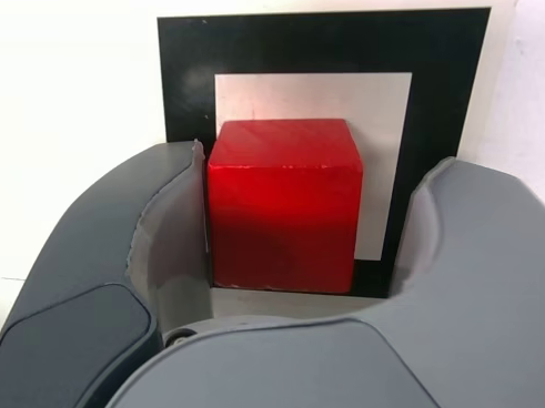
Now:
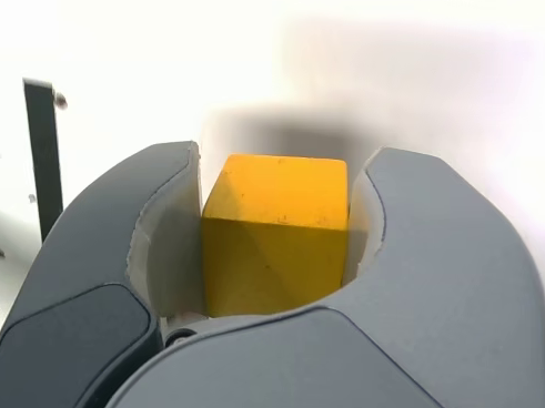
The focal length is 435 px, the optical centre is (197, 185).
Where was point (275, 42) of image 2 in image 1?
out of view
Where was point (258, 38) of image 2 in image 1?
out of view
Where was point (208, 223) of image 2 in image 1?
moved
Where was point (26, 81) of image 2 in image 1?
out of view
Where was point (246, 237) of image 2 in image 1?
moved
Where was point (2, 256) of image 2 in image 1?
out of view
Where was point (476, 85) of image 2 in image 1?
out of view
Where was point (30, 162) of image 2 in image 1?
out of view
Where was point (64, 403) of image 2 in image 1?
on the gripper
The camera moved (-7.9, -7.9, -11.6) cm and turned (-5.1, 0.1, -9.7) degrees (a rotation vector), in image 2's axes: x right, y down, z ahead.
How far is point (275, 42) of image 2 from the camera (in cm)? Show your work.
Same point in image 1: out of view, so can't triangulate
Estimated depth ≈ 21.2 cm
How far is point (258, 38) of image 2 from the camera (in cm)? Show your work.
Same point in image 1: out of view, so can't triangulate
Estimated depth ≈ 21.3 cm
